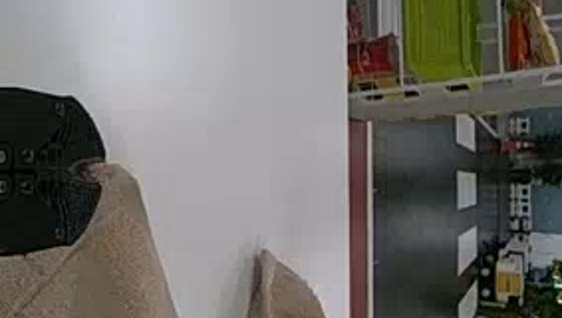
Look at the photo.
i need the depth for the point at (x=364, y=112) Roughly 261.7 centimeters.
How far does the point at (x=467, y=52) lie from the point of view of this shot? 134.2 centimeters, roughly.
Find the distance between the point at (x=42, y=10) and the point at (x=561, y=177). Estimated: 1303.6 centimeters.
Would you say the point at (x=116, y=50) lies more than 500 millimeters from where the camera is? no
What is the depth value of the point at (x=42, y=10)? I'd say 21.3 centimeters.
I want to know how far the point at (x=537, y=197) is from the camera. It's 1139.6 centimeters away.
